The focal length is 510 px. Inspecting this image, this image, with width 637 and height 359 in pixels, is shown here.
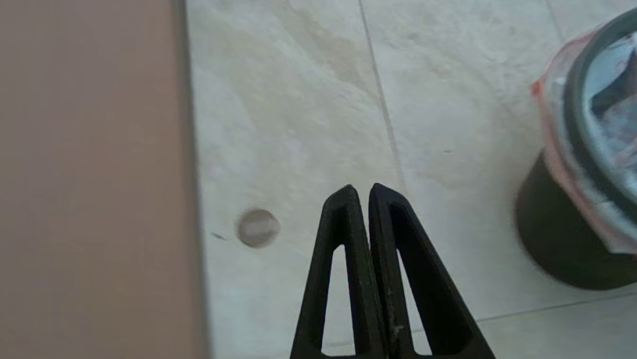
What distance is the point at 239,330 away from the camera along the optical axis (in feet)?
2.175

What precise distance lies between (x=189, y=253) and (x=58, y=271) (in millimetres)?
300

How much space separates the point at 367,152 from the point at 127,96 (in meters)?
0.345

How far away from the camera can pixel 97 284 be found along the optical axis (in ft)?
1.360

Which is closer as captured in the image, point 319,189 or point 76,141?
point 76,141

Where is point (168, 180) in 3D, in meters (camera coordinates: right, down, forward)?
(-0.189, 0.002, 0.643)

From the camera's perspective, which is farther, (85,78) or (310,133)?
(310,133)

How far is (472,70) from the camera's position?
806mm

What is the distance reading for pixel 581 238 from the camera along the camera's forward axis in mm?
542

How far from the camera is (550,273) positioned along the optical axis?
66.7 centimetres

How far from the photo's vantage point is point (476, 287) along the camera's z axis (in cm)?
66.9

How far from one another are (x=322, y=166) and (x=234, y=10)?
32.8 cm

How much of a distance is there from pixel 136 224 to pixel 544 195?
455mm

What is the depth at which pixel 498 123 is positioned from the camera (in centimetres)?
76.6

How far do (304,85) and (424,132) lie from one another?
200 millimetres

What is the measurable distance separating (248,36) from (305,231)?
0.352 metres

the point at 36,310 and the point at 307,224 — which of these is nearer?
the point at 36,310

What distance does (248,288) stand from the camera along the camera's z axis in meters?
0.685

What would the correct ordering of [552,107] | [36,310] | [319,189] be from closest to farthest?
[36,310]
[552,107]
[319,189]

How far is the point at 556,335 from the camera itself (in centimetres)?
63.4

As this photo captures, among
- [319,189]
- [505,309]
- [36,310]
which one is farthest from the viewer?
[319,189]

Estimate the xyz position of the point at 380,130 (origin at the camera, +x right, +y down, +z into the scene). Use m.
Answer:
(0.092, -0.073, 0.774)

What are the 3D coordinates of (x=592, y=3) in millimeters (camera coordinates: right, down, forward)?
(445, -284, 851)
